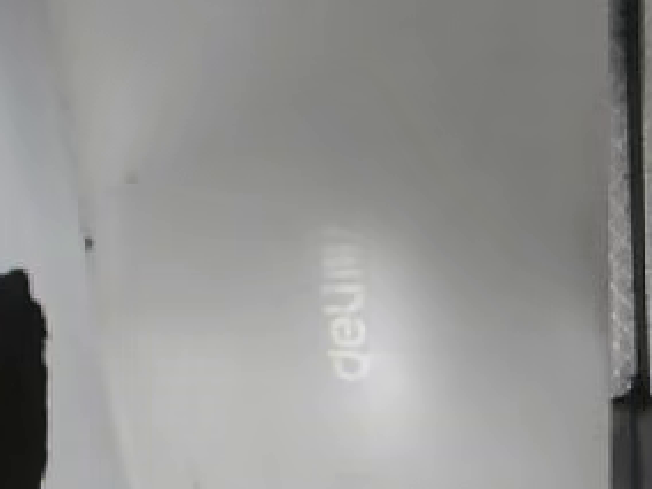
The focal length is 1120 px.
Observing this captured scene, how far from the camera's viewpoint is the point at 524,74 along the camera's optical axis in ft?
0.44

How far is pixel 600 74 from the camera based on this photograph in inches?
5.24

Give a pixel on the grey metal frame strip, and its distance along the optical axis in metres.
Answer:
(630, 58), 0.157 metres

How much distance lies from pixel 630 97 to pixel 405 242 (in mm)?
44

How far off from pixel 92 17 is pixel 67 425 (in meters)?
0.09

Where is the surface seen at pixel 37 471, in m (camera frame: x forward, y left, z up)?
(0.124, 0.030, -0.023)

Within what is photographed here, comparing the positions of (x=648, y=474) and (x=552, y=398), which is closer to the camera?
(x=552, y=398)

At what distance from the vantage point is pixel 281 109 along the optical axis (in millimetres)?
134

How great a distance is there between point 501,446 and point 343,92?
0.06m

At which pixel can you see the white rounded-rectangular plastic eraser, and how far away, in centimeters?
[329, 173], 13.7 centimeters

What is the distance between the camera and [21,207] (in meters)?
0.18

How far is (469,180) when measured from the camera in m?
0.14

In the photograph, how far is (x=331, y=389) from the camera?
5.94 inches

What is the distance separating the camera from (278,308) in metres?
0.14

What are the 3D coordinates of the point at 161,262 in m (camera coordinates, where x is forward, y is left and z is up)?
(0.143, 0.020, -0.002)

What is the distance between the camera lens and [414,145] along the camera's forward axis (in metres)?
0.14

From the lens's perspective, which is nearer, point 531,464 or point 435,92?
point 435,92

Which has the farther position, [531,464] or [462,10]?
[531,464]

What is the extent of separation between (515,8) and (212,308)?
0.176ft
